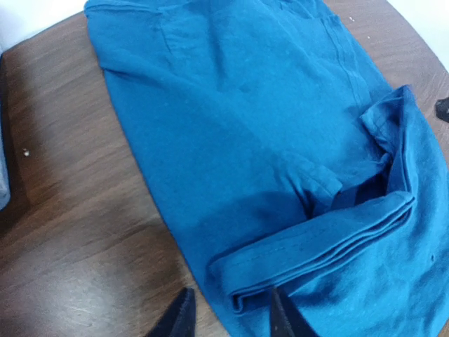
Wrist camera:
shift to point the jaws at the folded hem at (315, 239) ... 43 millimetres right / 10 millimetres up.
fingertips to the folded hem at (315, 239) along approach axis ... 28 millimetres.
